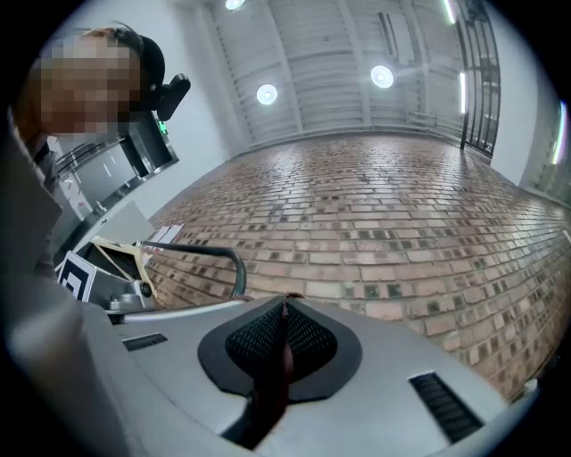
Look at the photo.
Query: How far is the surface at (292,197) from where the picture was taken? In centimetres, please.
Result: 87.7
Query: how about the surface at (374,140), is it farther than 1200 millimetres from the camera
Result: Yes
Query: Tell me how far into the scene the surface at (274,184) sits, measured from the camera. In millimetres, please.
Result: 1131
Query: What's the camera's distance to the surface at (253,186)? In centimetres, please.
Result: 121.7
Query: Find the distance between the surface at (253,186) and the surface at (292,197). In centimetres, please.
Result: 52.0
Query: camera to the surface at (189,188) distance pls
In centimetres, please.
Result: 208.5
